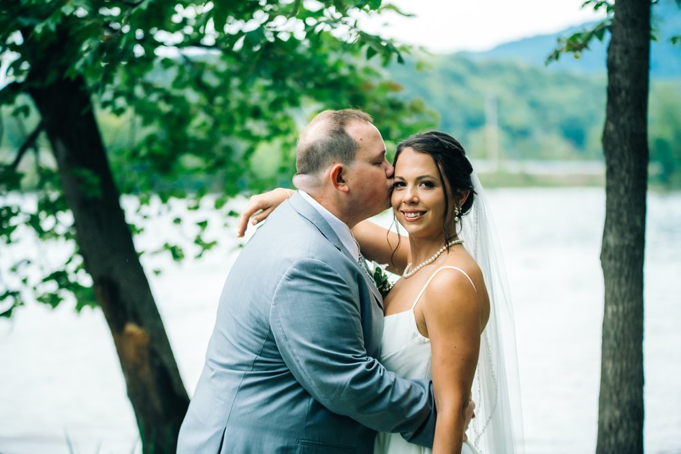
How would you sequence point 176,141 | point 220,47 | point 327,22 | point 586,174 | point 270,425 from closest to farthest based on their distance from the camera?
point 270,425, point 327,22, point 220,47, point 176,141, point 586,174

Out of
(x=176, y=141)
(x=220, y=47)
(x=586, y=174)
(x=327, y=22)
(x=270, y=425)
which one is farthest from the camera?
(x=586, y=174)

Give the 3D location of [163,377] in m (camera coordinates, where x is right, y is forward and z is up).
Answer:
(-1.29, 4.85, -1.09)

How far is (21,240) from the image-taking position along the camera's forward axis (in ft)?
15.9

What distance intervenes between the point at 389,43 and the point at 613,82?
3.71 ft

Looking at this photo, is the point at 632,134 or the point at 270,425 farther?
the point at 632,134

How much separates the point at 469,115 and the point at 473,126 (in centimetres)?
212

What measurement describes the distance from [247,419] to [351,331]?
1.56 feet

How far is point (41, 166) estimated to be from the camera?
526 centimetres

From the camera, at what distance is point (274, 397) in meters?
2.29

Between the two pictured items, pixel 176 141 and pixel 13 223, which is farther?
pixel 176 141

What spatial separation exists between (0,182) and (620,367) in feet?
13.5

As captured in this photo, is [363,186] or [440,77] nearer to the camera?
[363,186]

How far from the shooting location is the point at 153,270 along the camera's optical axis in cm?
567

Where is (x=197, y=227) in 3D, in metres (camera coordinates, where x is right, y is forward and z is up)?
(-1.21, 5.64, -0.01)

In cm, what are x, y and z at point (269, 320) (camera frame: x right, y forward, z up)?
(-24, 227, -32)

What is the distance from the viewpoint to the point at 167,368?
192 inches

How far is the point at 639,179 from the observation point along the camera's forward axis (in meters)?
3.15

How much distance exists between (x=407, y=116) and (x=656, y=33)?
6.88 feet

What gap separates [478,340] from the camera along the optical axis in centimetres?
239

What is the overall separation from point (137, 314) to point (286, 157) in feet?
7.26

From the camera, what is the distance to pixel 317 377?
7.17ft

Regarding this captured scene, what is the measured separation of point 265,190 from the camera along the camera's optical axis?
595cm
